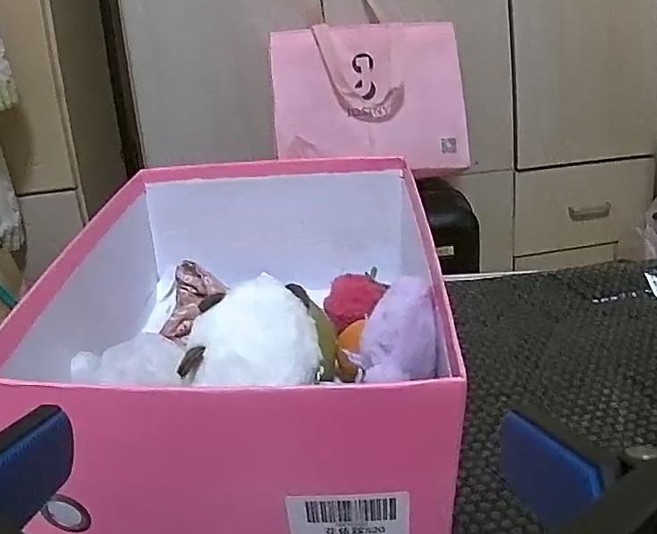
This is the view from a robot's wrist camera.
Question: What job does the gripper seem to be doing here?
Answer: It seems to be putting soft items into a box or picking them out of it.

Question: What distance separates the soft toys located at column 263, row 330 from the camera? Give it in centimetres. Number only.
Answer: 32.8

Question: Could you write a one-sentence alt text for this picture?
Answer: An open pink box holds fluffy plush items, with a pink tote bag and pale cabinets behind it.

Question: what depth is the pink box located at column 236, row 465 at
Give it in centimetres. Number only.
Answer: 25.0

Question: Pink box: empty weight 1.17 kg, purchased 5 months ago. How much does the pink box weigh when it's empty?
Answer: 1.17 kg

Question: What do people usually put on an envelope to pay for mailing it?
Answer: A postage stamp

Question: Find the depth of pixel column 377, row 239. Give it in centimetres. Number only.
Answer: 50.8

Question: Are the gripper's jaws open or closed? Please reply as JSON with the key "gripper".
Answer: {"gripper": "open"}

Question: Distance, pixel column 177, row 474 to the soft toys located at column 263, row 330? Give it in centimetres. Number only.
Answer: 9.5

